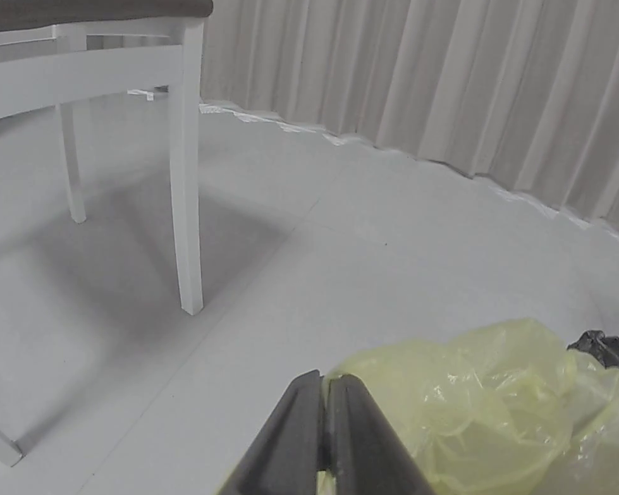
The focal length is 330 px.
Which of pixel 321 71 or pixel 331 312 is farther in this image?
pixel 321 71

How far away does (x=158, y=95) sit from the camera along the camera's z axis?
1.482 meters

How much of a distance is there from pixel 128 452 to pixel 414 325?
475mm

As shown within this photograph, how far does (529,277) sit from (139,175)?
1066 mm

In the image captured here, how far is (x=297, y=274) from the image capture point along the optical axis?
0.626 m

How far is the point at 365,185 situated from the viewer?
3.261 feet

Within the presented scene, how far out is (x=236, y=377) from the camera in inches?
17.26

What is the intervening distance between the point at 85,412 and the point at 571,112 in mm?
1531

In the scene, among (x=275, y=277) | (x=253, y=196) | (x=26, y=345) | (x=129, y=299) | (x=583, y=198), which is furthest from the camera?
(x=583, y=198)

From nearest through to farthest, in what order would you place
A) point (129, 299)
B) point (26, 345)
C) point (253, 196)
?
point (26, 345)
point (129, 299)
point (253, 196)

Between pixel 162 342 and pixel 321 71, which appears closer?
pixel 162 342

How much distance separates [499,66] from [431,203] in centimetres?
58.9

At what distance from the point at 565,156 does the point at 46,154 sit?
1.816 meters

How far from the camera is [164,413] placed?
375mm

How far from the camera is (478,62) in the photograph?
0.998 m

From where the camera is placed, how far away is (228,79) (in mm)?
1378

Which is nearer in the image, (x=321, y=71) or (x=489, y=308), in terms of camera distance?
(x=489, y=308)

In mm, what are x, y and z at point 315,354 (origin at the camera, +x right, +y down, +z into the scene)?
(8, 164, 490)

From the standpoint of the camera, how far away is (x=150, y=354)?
0.434 metres

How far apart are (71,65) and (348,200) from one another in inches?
30.05

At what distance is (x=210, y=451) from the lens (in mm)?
350

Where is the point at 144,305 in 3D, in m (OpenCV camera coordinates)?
(-0.268, 0.098, 0.502)

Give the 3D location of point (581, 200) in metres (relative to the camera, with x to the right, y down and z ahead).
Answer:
(1.084, -0.157, 1.052)
